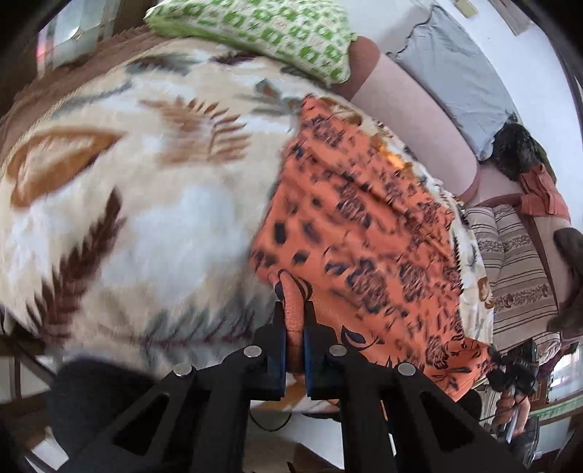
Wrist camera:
**Question:** Distance of the point at (185, 167) from the lens, in cm? Leave out the unit.
**Answer:** 18.9

**Question:** Is it more than 48 cm from the camera to the point at (155, 91)? Reply YES or NO.
**Answer:** NO

**Question:** What distance separates the point at (359, 119) from the camera, in cm? Leave out the unit.
**Answer:** 49.8

**Question:** Find the depth of the point at (140, 164). Report lengths in cm. Leave out the unit.
**Answer:** 16.9

